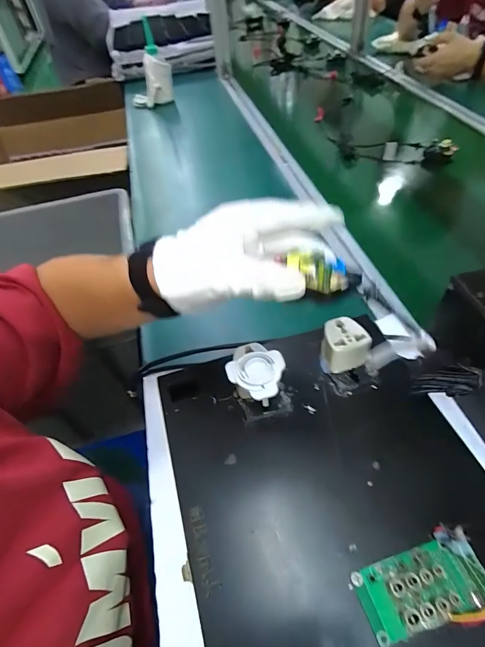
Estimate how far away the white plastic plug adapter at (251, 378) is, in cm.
29.9
